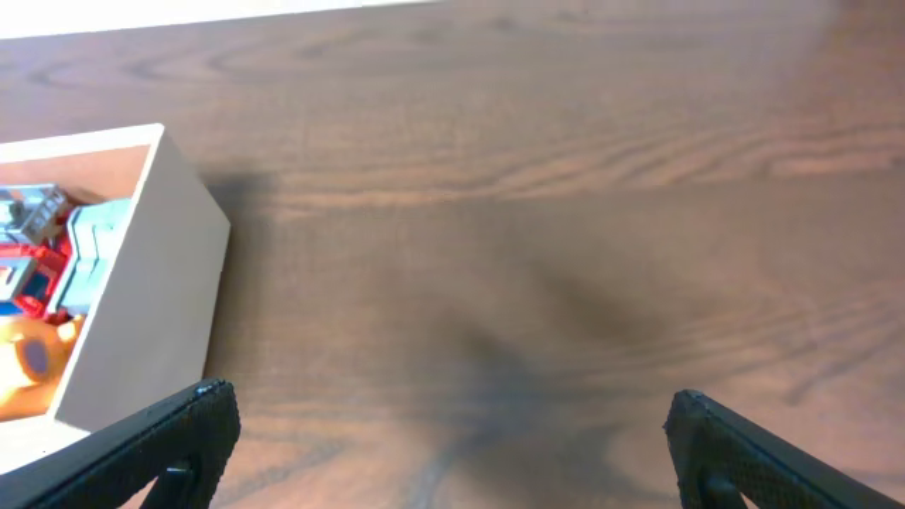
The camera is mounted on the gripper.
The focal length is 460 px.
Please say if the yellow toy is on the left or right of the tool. left
